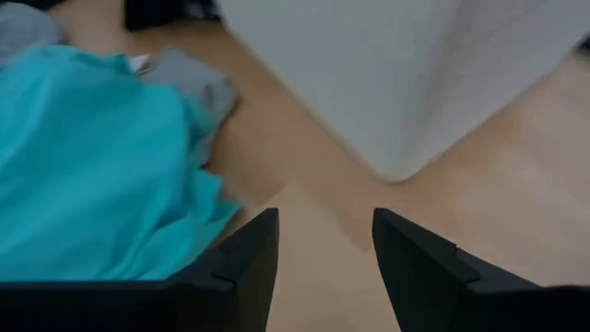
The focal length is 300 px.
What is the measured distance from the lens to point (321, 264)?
0.260 meters

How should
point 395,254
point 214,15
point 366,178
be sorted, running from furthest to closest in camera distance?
point 214,15
point 366,178
point 395,254

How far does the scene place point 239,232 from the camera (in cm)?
8.1

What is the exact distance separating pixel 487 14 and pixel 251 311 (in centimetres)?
16.5

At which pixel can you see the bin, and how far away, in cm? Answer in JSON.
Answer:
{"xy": [387, 83], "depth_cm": 19.1}

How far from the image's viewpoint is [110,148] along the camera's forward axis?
0.882ft

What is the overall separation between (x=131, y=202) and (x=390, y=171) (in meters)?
0.219

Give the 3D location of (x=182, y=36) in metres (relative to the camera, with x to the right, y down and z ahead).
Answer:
(-0.172, -0.195, 0.443)

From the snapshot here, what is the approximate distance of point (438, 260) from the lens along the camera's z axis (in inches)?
2.60

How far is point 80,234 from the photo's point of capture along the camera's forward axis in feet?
0.719

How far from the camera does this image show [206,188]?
0.887 feet

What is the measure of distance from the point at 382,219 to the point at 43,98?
29.9 centimetres

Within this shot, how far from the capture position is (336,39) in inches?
8.16

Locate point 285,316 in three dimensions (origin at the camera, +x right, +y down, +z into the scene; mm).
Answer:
(-10, 122, 243)

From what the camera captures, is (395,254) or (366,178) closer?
(395,254)

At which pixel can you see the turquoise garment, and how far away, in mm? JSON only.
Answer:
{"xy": [92, 158], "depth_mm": 258}

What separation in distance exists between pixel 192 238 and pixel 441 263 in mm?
215

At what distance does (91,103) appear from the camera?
11.08 inches

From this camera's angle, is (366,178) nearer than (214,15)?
Yes
